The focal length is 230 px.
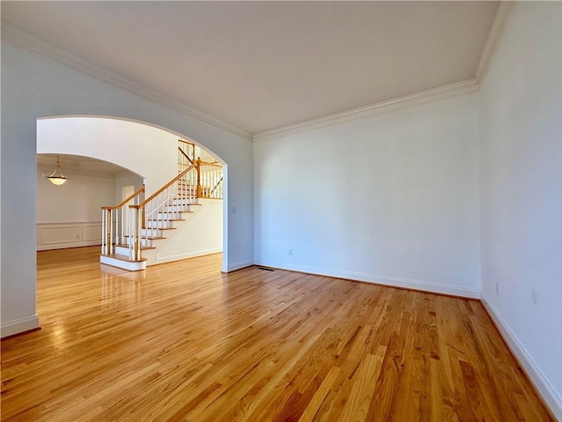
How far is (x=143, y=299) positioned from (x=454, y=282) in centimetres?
409

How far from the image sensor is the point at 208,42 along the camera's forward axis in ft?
7.29

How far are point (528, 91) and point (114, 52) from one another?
11.7 feet

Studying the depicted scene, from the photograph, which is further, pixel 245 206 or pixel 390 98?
pixel 245 206

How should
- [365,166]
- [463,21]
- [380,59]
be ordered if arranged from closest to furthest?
1. [463,21]
2. [380,59]
3. [365,166]

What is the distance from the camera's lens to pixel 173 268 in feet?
15.8

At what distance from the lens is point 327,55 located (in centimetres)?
242

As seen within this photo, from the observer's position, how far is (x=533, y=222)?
1.54 metres

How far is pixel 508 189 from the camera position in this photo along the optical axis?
1960 mm

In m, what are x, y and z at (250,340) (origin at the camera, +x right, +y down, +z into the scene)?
(-0.28, 1.15, 2.07)

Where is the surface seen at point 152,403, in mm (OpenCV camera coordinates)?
(-758, 1136, 1374)

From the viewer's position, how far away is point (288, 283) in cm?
374

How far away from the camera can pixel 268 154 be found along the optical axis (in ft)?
15.6

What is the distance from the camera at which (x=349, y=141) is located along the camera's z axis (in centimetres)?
384

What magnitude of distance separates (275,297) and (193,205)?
13.2ft

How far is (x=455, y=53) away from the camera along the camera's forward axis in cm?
241

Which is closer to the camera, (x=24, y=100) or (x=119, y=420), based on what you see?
(x=119, y=420)

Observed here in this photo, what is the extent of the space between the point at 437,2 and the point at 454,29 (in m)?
0.44

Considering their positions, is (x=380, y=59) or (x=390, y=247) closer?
(x=380, y=59)

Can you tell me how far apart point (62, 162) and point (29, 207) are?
6113 mm

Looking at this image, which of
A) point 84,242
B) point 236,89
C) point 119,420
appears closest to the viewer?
point 119,420

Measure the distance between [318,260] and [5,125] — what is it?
4.09m

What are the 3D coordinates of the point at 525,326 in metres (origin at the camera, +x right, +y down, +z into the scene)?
(1.75, 0.82, 1.66)
